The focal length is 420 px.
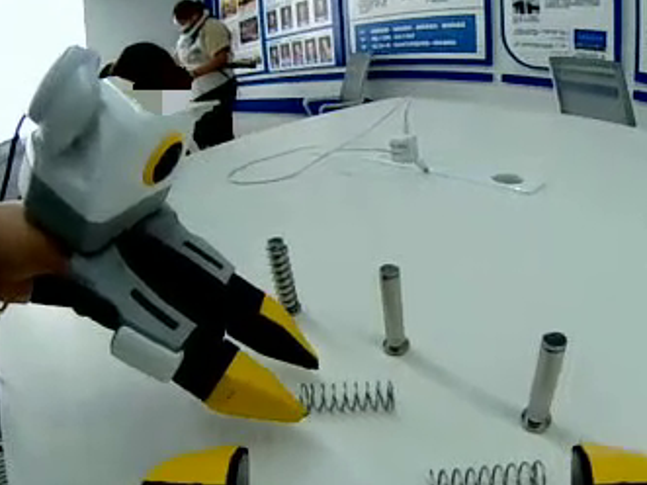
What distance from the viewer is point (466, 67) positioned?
2.22 metres

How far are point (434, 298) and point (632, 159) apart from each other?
53.1 cm

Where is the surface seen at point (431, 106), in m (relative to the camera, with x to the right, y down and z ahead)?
(0.290, -0.387, 1.088)

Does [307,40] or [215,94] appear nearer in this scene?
[215,94]

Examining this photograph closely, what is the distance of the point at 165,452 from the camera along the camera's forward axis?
0.20m

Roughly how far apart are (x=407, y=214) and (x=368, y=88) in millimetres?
2725

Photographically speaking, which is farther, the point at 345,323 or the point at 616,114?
the point at 616,114

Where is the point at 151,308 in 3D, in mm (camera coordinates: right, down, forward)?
(-80, 29, 177)

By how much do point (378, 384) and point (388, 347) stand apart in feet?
0.11

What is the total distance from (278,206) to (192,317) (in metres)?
0.31

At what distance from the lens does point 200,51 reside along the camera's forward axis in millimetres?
2342

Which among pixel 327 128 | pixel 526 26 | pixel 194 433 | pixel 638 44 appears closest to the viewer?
pixel 194 433

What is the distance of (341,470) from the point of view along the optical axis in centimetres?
17.5

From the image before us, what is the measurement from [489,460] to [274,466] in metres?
0.10

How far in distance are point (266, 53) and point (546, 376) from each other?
13.346 ft

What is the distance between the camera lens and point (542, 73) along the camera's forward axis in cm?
186.6

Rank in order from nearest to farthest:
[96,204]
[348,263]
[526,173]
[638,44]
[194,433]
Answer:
[96,204] < [194,433] < [348,263] < [526,173] < [638,44]

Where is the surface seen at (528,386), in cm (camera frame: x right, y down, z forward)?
(11.1, 8.1, 19.7)

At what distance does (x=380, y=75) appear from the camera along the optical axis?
276.8 centimetres

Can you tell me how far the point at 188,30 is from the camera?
2.35 m

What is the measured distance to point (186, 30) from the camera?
2.36 m

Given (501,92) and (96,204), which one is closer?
(96,204)

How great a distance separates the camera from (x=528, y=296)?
27.1cm
